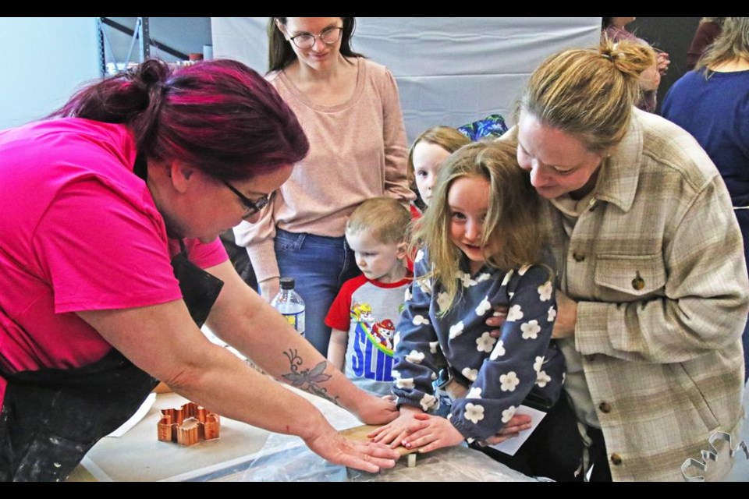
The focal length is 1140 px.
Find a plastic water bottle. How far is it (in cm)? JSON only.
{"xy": [290, 305], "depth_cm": 280.0}
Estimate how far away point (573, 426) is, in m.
2.178
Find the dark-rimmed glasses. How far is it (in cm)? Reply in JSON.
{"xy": [323, 36], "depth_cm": 271.1}
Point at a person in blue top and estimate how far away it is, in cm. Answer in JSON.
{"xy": [457, 308], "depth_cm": 216.0}
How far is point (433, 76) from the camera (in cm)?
404.7
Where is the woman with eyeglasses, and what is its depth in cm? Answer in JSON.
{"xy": [330, 164], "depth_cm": 279.5}
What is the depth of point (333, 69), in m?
2.807
